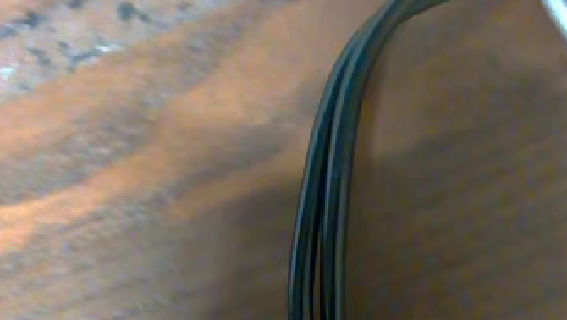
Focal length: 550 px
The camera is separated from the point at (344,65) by 10.6 centimetres.
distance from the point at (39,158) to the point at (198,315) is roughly 4.6 centimetres
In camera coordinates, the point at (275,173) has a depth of 10.6 centimetres.
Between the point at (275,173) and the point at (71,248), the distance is 4.3 centimetres.
